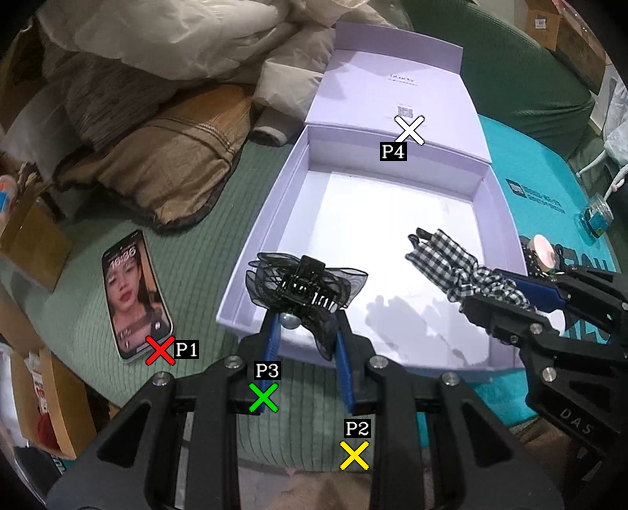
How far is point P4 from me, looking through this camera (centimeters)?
Roughly 23.8 centimeters
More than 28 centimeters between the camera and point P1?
No
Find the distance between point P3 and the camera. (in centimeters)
Roughly 6.8 centimeters
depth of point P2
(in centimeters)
Roughly 13.5 centimeters
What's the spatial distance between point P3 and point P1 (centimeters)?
Roughly 17.6 centimeters
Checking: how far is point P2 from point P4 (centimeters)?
Roughly 32.8 centimeters
